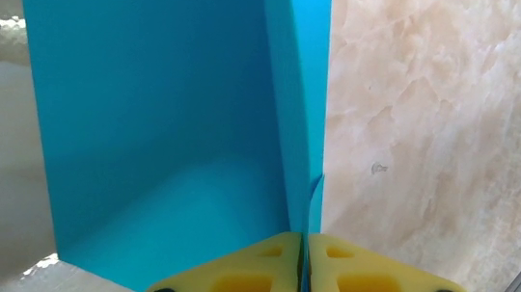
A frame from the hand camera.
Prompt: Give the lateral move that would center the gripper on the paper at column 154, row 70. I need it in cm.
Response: Left 3.9 cm

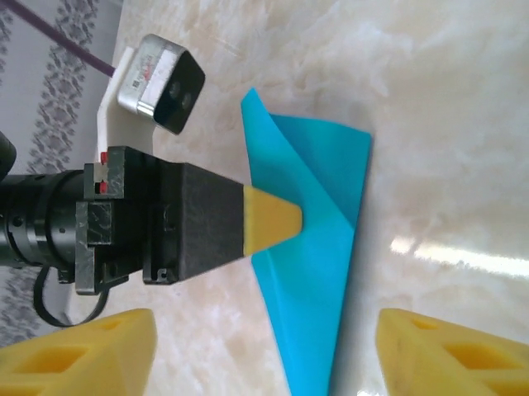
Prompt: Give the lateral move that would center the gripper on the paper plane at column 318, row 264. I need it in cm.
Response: Right 3.0 cm

